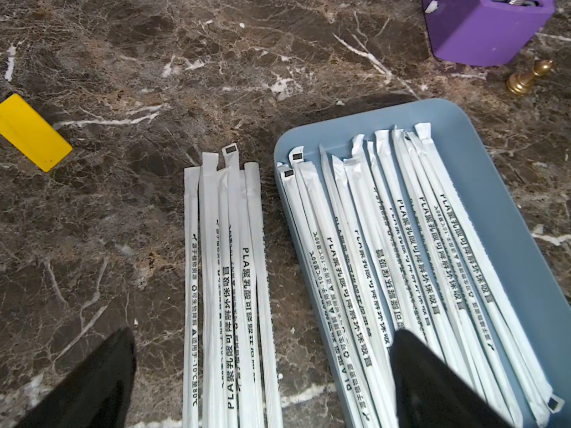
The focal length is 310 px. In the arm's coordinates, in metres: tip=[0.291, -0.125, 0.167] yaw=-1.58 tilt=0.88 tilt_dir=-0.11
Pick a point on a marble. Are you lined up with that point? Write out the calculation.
Marble: at (191, 31)
Going straight down, the gripper lands at: (232, 323)
Offset right in the picture ≈ -0.051 m
Offset up in the picture ≈ 0.269 m
Picture right, in the arm's axes = (cos(yaw), sin(yaw)) = (cos(-1.58), sin(-1.58)) = (-0.009, -1.000)
Picture up, in the arm's axes = (-sin(yaw), cos(yaw)) = (1.000, -0.009)
Move = offset right * picture right + offset up * picture up = -0.051 * (-0.009, -1.000) + 0.269 * (1.000, -0.009) = (0.269, 0.049) m
Goal = tip + move = (0.291, -0.125) + (0.269, 0.049) = (0.560, -0.076) m
Distance to move = sqrt(0.269^2 + 0.049^2) = 0.273 m
Lined up (within 0.02 m)? 0.273 >= 0.02, so no
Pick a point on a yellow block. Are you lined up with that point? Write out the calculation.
Yellow block: at (12, 118)
Going straight down, the gripper lands at: (232, 323)
Offset right in the picture ≈ -0.179 m
Offset up in the picture ≈ 0.140 m
Picture right, in the arm's axes = (cos(yaw), sin(yaw)) = (cos(-1.58), sin(-1.58)) = (-0.009, -1.000)
Picture up, in the arm's axes = (-sin(yaw), cos(yaw)) = (1.000, -0.009)
Move = offset right * picture right + offset up * picture up = -0.179 * (-0.009, -1.000) + 0.140 * (1.000, -0.009) = (0.142, 0.178) m
Goal = tip + move = (0.291, -0.125) + (0.142, 0.178) = (0.433, 0.053) m
Distance to move = sqrt(0.142^2 + 0.178^2) = 0.228 m
Lined up (within 0.02 m)? 0.228 >= 0.02, so no
